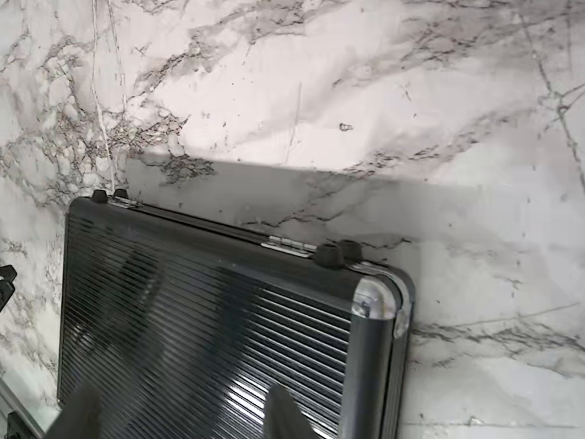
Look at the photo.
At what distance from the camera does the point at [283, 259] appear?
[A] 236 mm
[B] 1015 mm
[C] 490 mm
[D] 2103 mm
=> [A]
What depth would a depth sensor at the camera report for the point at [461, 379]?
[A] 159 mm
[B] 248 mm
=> [B]
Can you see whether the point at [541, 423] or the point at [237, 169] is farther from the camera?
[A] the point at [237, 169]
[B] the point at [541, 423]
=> [A]
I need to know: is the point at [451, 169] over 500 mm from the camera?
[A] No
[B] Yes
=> [A]
